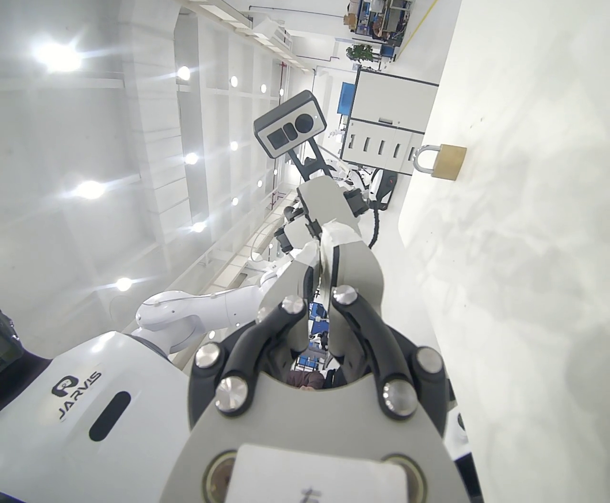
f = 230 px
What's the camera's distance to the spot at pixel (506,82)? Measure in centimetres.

In camera coordinates, the spot at pixel (506,82) has a depth of 22.5 centimetres.

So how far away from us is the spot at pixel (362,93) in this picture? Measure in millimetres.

Seen from the camera, the spot at pixel (362,93) lies at a depth of 1586 millimetres.

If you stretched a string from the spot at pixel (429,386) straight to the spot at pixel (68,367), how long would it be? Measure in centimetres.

Measured in 3D, the distance from the spot at pixel (429,386) to the spot at pixel (68,367) is 51.0 centimetres.

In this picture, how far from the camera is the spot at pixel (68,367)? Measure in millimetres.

The spot at pixel (68,367) sits 323 millimetres from the camera.

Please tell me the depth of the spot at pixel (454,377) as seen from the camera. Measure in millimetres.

The spot at pixel (454,377) sits 229 millimetres from the camera.

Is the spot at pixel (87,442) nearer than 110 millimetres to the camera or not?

Nope

